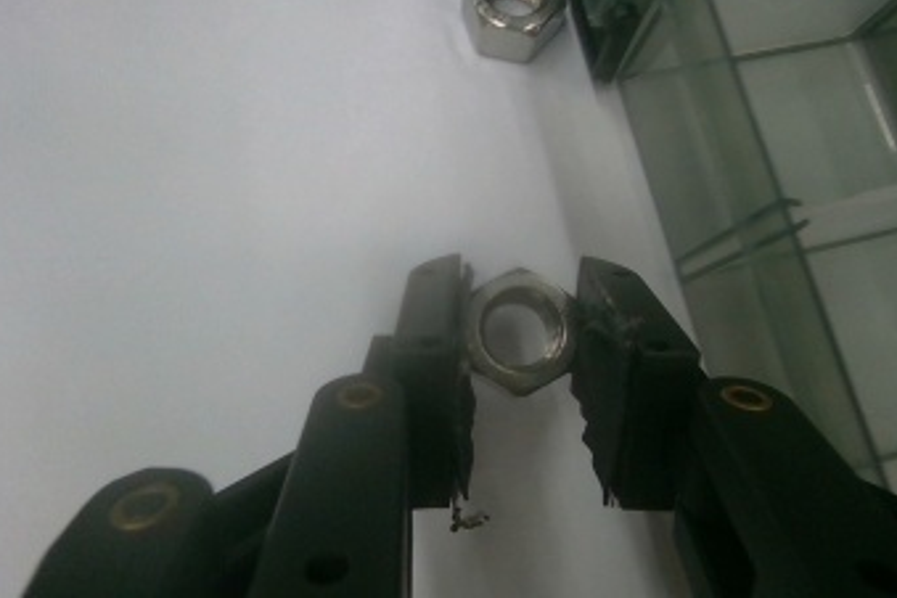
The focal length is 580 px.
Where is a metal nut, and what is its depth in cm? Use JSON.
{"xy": [519, 287], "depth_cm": 9.3}
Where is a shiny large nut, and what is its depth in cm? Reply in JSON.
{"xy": [512, 33], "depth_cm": 12.6}
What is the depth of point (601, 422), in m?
0.082
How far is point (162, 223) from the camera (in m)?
0.124
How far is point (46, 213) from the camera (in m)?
0.123
